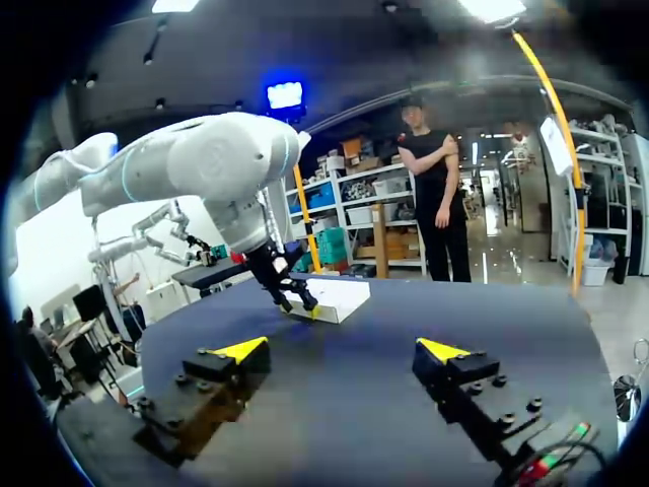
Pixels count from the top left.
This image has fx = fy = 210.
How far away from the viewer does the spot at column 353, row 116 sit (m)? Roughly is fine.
2.9 meters

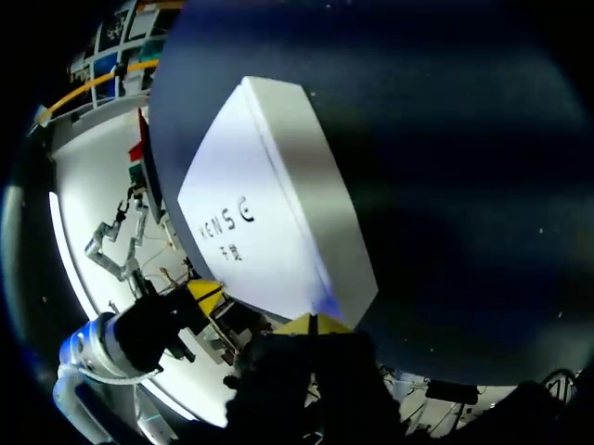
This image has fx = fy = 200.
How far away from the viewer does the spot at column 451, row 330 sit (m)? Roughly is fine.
0.1 meters

